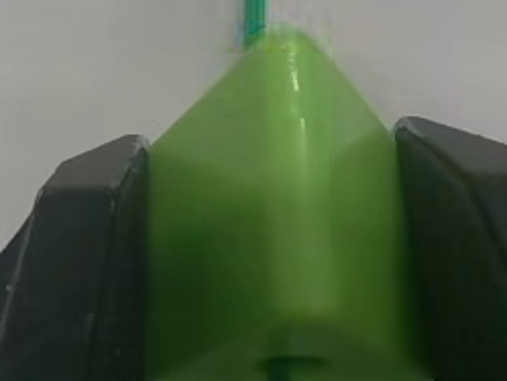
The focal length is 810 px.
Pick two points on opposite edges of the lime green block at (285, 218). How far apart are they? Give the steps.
True size ≈ 3.6 cm
Edges: (283, 29), (287, 357)
Size in pixels = √((287 − 283)² + (357 − 29)²) = 328 px
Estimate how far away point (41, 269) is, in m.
0.066
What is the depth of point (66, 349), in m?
0.061
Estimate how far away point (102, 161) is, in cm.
8.4
